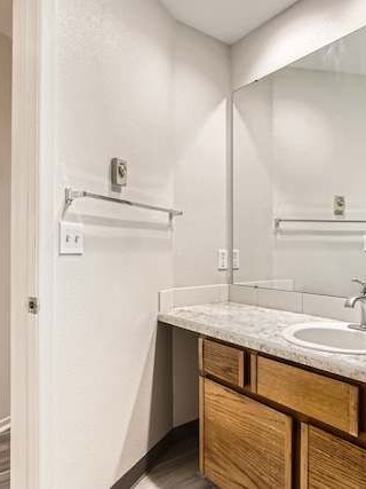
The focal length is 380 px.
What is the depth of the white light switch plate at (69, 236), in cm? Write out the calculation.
Opposite edges: (71, 222), (71, 255)
Actual size ≈ 12.2 cm
Apparent size = 255 - 222 = 33 px
Depth = focal length * actual size / apparent size = 380 * 12.2 / 33 = 140.5 cm
